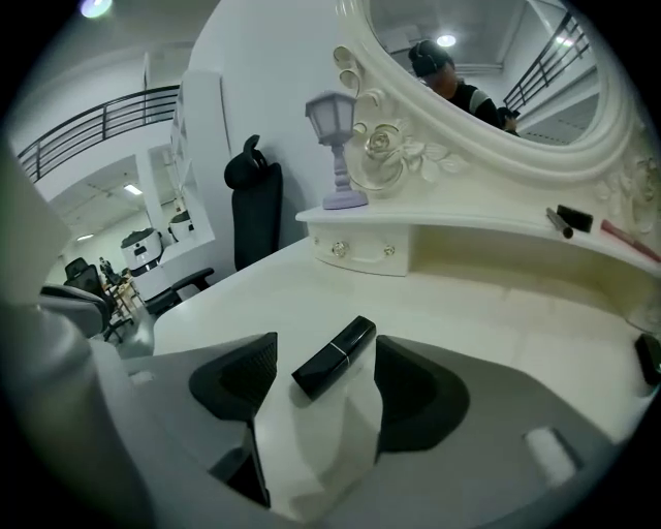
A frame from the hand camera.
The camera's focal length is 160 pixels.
Estimate how far from the lens the spot at pixel (247, 230) is.
1: 1.18 metres 2: 0.61 metres 3: 0.32 metres
2: 0.61 metres
Estimate how far from the lens the spot at pixel (244, 131) is.
1: 0.58 metres 2: 1.04 metres 3: 0.33 metres
1: 0.58 metres
Estimate how far from the lens the spot at pixel (378, 376) is.
1: 0.05 metres 2: 0.08 metres
2: 0.08 metres
Estimate how far from the lens the spot at pixel (318, 283) is.
1: 0.23 metres 2: 0.11 metres
1: 0.23 metres
Estimate how far from the lens the spot at pixel (244, 185) is.
1: 0.34 metres 2: 0.58 metres
2: 0.58 metres
